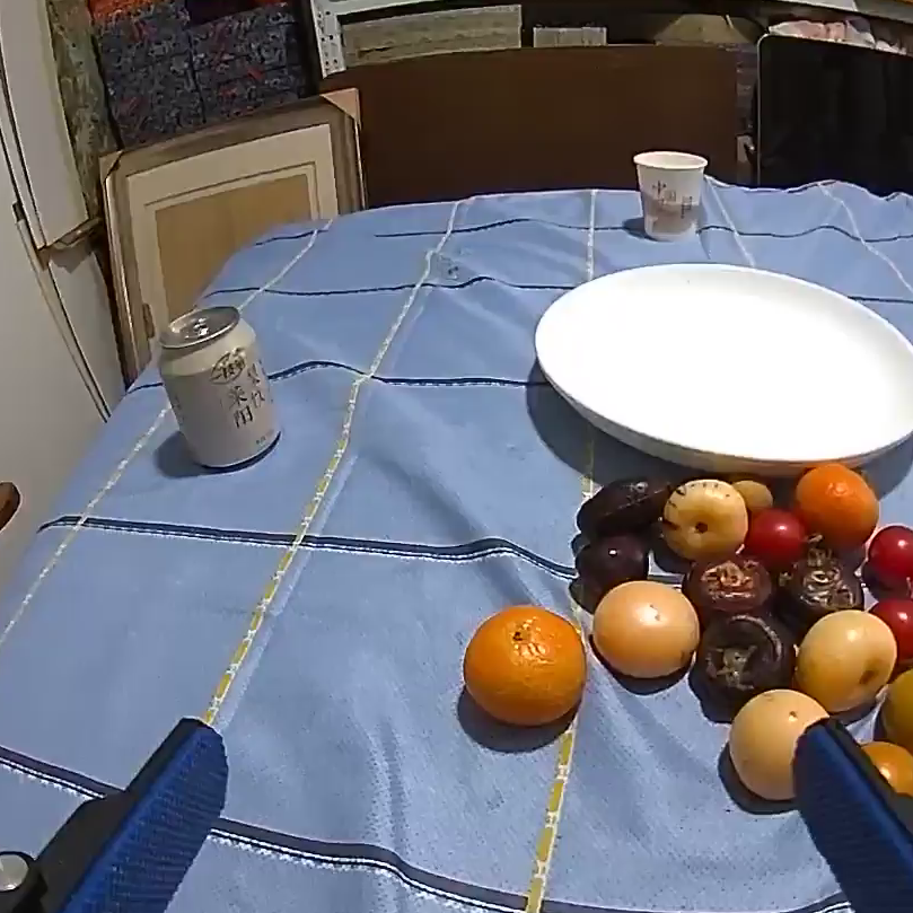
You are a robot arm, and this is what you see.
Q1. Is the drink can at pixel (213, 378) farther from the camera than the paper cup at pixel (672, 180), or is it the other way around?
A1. The paper cup.

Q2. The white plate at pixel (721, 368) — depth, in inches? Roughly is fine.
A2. It's roughly 17 inches from the lens.

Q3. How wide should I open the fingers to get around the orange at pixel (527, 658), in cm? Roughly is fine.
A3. roughly 5 centimetres

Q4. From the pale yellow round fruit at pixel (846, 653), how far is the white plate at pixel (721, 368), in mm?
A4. Approximately 256 millimetres.

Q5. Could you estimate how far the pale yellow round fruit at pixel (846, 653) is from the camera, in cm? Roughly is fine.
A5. About 24 centimetres.

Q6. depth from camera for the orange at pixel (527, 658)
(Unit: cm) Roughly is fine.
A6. About 25 centimetres.

